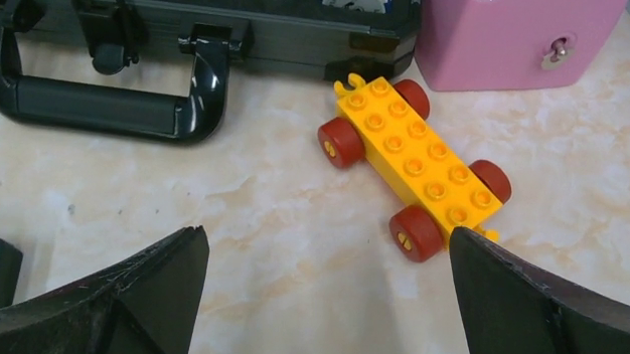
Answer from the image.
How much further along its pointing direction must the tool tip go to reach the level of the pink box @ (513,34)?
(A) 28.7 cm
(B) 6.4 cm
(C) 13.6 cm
C
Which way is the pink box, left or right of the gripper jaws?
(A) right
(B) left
A
